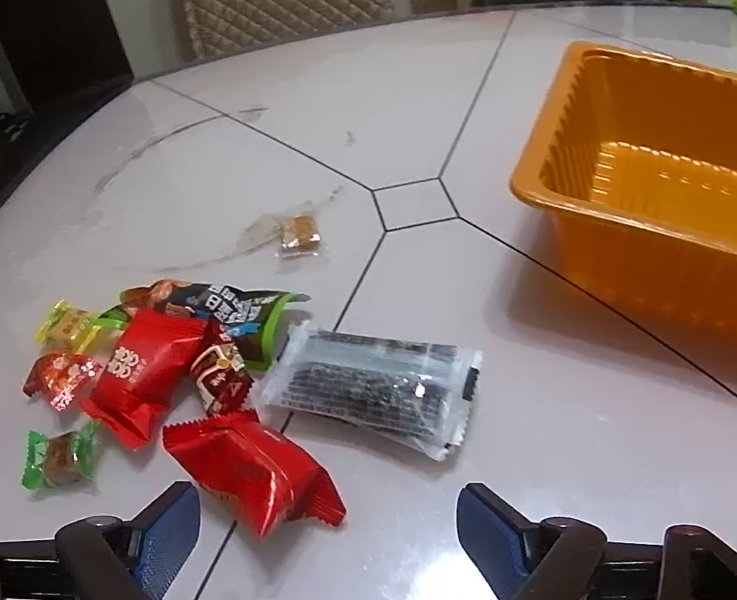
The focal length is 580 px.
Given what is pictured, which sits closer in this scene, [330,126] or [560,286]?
[560,286]

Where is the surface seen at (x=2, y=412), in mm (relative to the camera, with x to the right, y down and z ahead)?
(-207, 60, 278)

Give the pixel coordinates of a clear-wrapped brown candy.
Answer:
(300, 233)

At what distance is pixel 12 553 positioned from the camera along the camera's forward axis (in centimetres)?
7.3

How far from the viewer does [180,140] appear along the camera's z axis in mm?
469

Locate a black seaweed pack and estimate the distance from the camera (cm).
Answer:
[376,388], 23.1 cm

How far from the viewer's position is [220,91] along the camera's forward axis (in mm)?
534

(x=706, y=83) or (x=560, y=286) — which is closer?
(x=560, y=286)

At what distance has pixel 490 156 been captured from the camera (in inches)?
15.16

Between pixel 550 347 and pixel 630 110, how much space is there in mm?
210

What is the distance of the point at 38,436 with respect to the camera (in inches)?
9.68

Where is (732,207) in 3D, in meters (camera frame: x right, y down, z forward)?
(0.235, -0.064, 0.318)

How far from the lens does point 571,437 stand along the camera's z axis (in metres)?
0.23

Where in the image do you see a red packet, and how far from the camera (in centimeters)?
[260,478], 19.6 centimeters

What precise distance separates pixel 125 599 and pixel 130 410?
0.643ft

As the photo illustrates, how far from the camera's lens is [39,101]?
2707 millimetres

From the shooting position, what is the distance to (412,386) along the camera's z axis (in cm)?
22.9

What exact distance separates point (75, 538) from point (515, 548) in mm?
75

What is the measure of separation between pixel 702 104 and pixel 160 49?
134.8cm

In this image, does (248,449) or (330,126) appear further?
(330,126)

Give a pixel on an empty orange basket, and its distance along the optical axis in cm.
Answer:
[718,205], 32.1 cm
